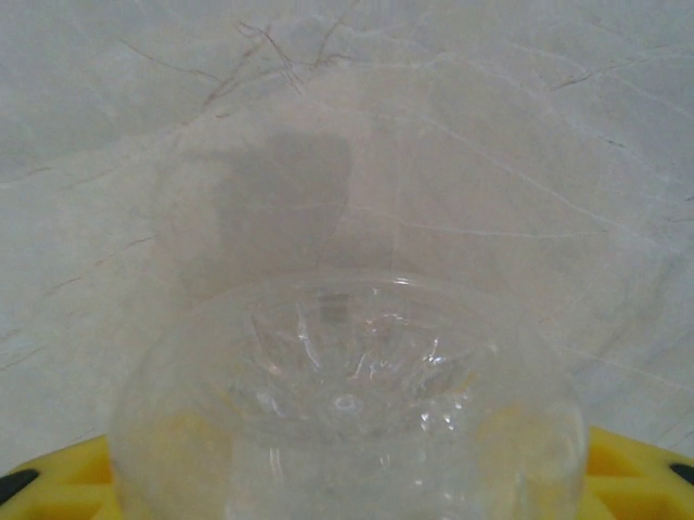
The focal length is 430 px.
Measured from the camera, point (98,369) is 0.11 meters away.
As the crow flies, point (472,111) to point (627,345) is 0.09 meters.
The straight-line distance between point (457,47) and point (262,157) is 0.06 meters.
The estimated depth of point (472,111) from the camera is 0.11 meters.
